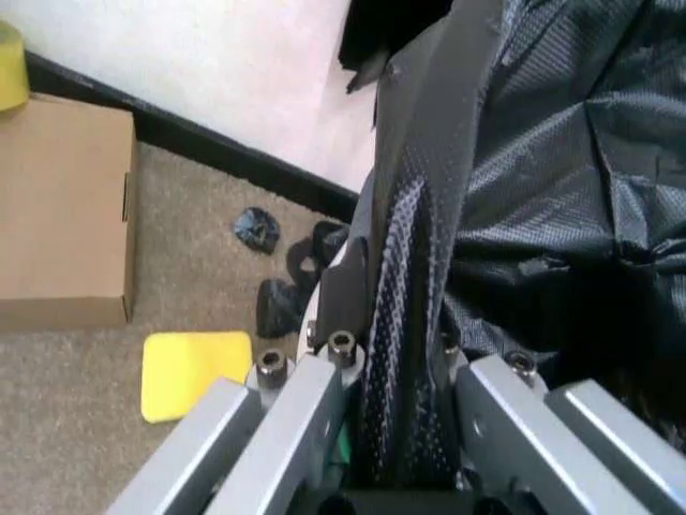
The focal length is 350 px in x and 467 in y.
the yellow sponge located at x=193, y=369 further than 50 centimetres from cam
no
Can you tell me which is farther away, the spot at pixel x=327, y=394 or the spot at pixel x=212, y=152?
spot at pixel x=212, y=152
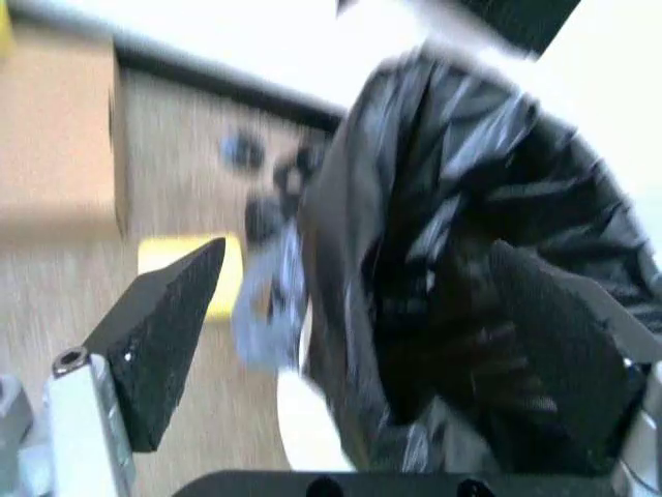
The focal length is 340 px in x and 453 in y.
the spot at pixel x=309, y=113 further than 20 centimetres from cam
yes
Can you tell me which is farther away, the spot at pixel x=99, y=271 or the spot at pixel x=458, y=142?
spot at pixel x=99, y=271
